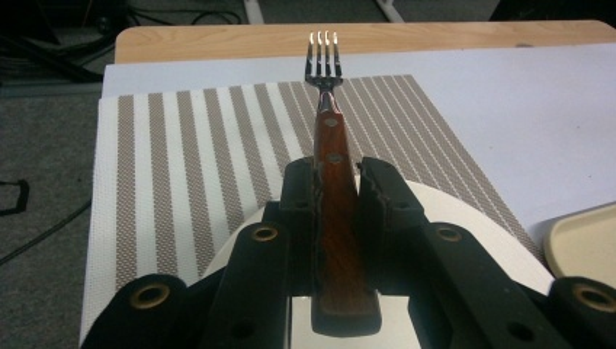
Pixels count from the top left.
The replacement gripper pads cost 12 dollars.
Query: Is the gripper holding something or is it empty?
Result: Holding something
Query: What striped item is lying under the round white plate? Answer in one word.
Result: Placemat
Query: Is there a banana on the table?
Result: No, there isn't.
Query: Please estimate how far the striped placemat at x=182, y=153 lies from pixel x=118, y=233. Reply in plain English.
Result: distance from the striped placemat at x=182, y=153 to pixel x=118, y=233 is roughly 71 millimetres
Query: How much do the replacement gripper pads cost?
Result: 12 dollars
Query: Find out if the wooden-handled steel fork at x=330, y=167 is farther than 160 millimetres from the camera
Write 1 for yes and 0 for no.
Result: 0
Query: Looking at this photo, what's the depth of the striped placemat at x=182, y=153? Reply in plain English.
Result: The distance from the camera to the striped placemat at x=182, y=153 is 237 millimetres.
